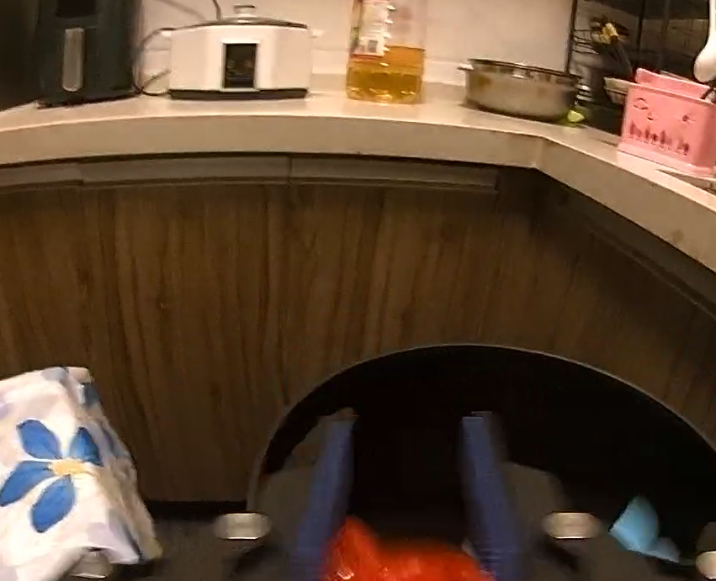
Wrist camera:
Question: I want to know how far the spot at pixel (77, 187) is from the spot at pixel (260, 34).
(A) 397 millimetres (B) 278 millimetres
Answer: A

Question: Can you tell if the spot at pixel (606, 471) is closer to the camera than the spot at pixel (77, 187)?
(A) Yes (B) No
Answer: A

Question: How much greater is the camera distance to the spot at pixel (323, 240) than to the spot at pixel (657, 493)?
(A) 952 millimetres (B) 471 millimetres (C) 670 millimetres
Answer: B

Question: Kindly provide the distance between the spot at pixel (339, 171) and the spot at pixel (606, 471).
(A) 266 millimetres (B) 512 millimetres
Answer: B

